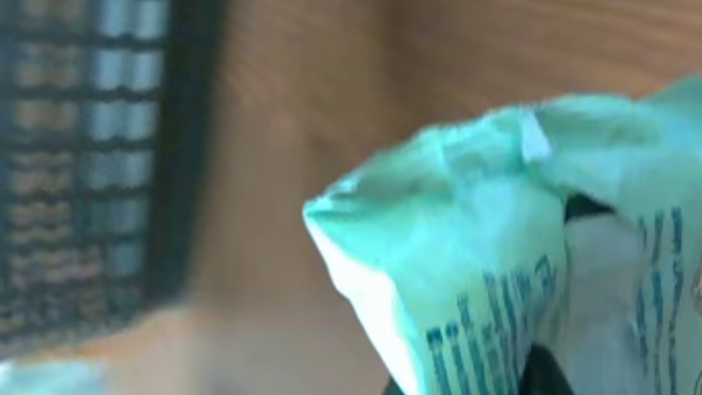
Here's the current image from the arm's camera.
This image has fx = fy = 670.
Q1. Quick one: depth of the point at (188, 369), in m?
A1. I'd say 0.566 meters.

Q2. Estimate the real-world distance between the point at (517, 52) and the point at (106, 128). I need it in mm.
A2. Straight line: 331 millimeters.

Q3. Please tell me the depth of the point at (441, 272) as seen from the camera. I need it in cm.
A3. The point at (441, 272) sits about 7.6 centimeters away.

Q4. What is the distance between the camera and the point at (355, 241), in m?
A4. The point at (355, 241) sits about 0.078 meters away.

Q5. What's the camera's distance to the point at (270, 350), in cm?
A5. It's 41.4 centimeters away.

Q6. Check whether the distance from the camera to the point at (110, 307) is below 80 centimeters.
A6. Yes.

